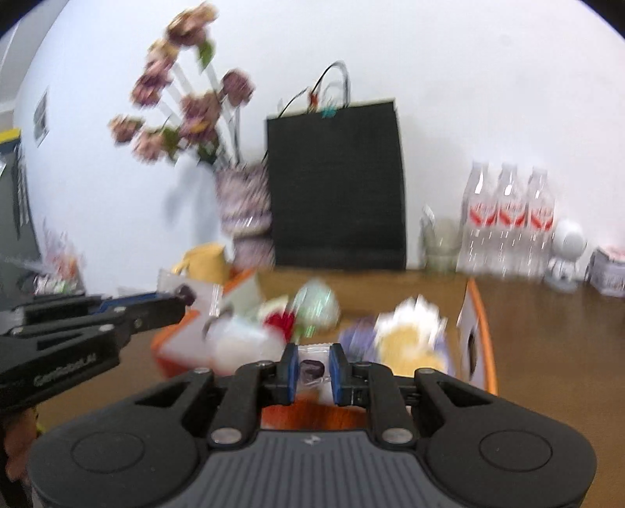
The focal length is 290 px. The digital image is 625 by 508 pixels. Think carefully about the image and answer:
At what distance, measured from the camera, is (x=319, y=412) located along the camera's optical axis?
206mm

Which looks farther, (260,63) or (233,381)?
(260,63)

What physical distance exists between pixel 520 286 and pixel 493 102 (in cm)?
35.3

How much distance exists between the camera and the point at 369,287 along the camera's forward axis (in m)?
0.393

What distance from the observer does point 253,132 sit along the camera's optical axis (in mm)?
606

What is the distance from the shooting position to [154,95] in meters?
0.451

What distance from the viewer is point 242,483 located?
1.63 inches

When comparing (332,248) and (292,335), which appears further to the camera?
(332,248)

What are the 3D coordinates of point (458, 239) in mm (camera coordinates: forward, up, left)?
(502, 79, -277)

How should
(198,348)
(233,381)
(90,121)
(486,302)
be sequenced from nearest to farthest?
(233,381)
(198,348)
(486,302)
(90,121)

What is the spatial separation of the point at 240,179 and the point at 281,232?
0.450 feet

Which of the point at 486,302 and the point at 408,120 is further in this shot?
the point at 408,120

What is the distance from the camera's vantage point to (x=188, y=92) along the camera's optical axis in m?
0.614

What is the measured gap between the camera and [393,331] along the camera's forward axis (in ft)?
0.945

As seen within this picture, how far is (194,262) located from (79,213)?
1120 millimetres

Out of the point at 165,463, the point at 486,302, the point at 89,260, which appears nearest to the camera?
the point at 165,463

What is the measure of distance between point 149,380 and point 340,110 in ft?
1.656

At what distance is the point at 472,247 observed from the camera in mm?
489

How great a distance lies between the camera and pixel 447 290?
353 millimetres

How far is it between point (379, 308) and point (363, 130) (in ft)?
0.934

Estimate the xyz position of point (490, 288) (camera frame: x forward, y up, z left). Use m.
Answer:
(0.454, -0.012, -0.318)

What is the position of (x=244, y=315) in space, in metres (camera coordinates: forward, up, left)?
(0.428, -0.051, 0.103)

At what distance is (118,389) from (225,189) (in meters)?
0.422
